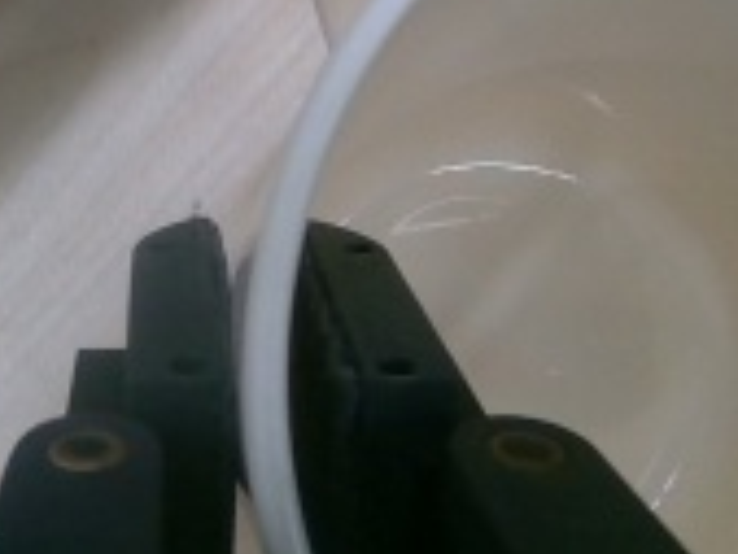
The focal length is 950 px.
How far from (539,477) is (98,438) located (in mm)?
32

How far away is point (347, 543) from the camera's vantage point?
8.1 centimetres

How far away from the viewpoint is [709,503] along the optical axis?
0.16 metres

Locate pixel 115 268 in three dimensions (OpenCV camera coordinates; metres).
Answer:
(-0.042, -0.001, 0.152)

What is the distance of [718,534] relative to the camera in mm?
157

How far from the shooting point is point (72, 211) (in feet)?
0.50

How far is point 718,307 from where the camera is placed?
16.2cm

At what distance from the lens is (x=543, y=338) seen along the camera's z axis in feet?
0.53

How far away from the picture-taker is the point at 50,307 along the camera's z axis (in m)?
0.15

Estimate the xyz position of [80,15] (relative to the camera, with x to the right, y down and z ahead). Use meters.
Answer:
(-0.050, -0.046, 0.159)

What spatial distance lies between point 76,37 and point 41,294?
46 mm

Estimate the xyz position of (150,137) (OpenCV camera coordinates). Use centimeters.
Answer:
(-3.7, -2.4, 15.7)

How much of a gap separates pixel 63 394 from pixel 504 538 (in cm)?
9.8

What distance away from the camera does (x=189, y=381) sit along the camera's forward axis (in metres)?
0.08

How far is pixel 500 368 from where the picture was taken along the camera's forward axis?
6.33 inches
